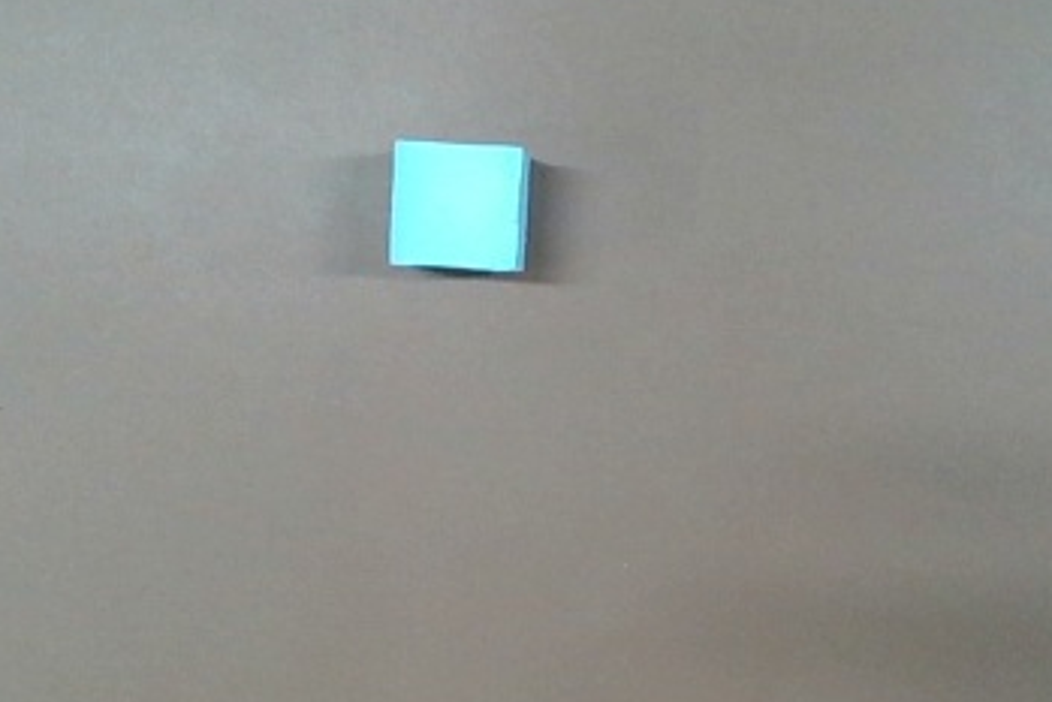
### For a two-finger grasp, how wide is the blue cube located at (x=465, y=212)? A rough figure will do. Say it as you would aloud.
Seven centimetres.

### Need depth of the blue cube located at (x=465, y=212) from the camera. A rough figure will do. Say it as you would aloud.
Fifty-five centimetres.

